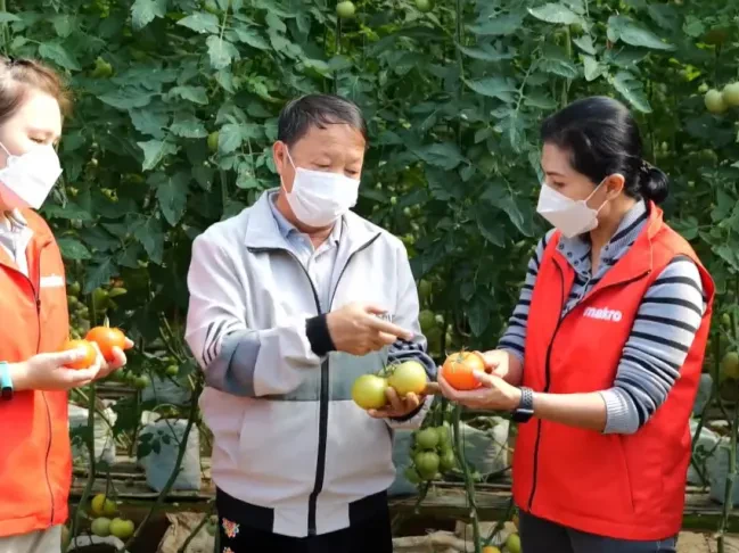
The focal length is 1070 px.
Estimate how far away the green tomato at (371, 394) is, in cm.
207.8
